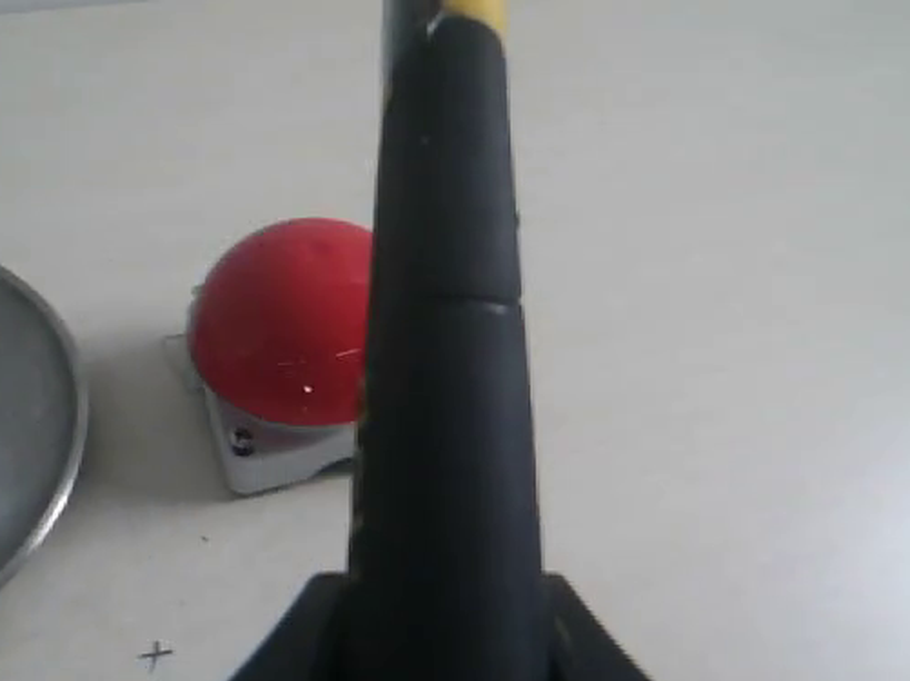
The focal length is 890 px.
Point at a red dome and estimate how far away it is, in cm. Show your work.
Position in the image: (284, 325)
Endpoints: (271, 421), (284, 222)
Size in pixels = √((284 - 271)² + (421 - 222)²) = 199 px
True size ≈ 7.2 cm
Distance from the camera = focal length · true size / size in pixels = 890 · 7.2 / 199 = 32.2 cm
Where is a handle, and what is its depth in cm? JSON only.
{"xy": [444, 325], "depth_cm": 9.8}
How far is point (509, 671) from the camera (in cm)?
8.5
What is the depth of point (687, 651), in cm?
31.7
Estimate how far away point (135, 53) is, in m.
0.491
